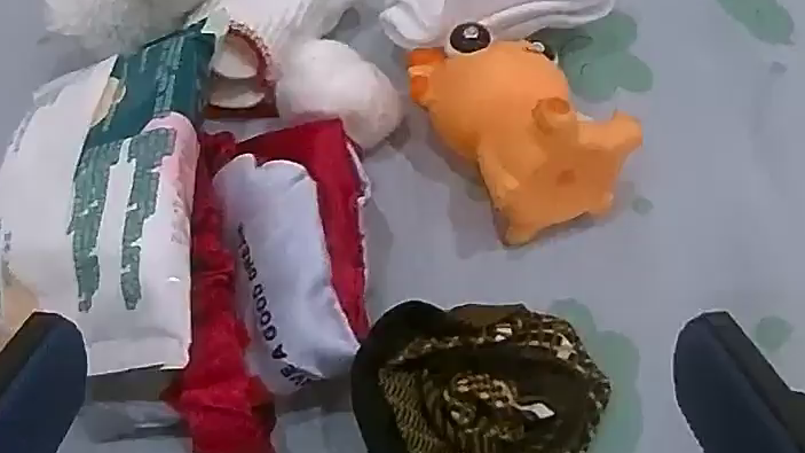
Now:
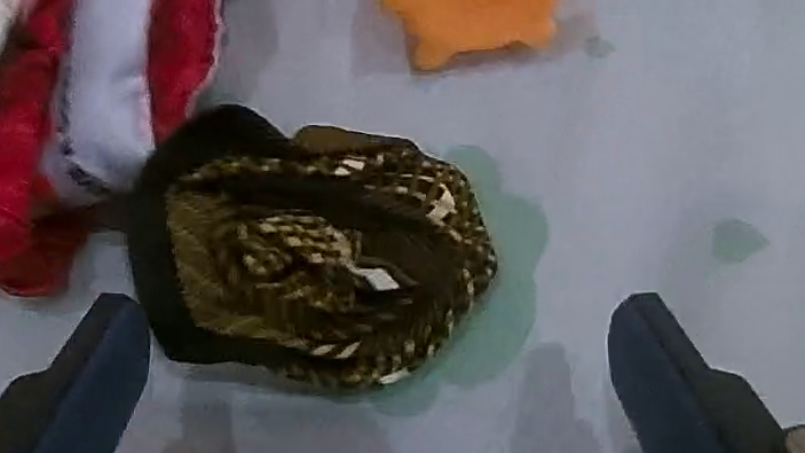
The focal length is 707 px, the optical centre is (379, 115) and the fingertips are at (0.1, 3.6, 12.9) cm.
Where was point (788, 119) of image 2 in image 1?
[790, 231]
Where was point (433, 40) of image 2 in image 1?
[524, 222]
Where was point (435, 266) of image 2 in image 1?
[573, 394]
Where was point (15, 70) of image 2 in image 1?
[201, 289]
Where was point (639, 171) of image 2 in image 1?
[692, 295]
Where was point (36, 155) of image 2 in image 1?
[243, 359]
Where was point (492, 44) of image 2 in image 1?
[567, 217]
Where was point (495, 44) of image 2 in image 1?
[569, 217]
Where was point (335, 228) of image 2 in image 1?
[497, 379]
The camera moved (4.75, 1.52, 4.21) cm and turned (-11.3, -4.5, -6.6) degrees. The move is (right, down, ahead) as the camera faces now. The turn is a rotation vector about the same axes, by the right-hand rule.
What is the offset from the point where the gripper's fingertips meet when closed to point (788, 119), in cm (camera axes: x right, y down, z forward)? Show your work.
In image 1: (790, 231)
Lens distortion: too large to triangulate
Depth by eye ≈ 17.0 cm
Right of the camera ≈ 11.2 cm
Down from the camera ≈ 0.1 cm
Offset = (right, down, depth) − fingertips = (11.2, 0.1, 17.0) − (0.1, 3.6, 12.9) = (11.1, -3.5, 4.1) cm
Between the fingers? no
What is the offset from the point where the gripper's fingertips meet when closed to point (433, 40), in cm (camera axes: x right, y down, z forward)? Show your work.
In image 1: (524, 222)
Lens distortion: small
With the camera's turn undone = (524, 222) rotated by (11.3, 4.5, 6.6) degrees = (575, 102)
Parallax in x = 575 − 433 = 142 px
Pixels from centre = 575 − 379 = 196 px
Depth = (focal length × move right − pixels from centre × move ahead) / parallax = (707 × 4.75 − 196 × 4.21) / 142 = (3358.25 − 825.16) / 142 = 2533.09 / 142 = 17.8 cm
Right of the camera = (x − centre x) × depth / focal length = (433 − 379) × 17.8 / 707 = 1.4 cm
Down from the camera = (y − centre y) × depth / focal length = (40 − 115) × 17.8 / 707 = -1.9 cm
Offset = (right, down, depth) − fingertips = (1.4, -1.9, 17.8) − (0.1, 3.6, 12.9) = (1.3, -5.5, 4.9) cm
Between the fingers? no
